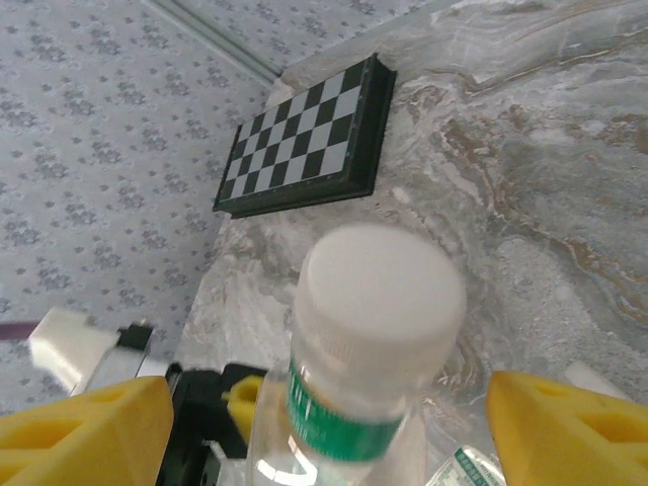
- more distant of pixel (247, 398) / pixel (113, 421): pixel (247, 398)
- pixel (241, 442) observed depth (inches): 8.4
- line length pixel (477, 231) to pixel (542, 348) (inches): 4.5
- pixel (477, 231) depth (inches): 14.1
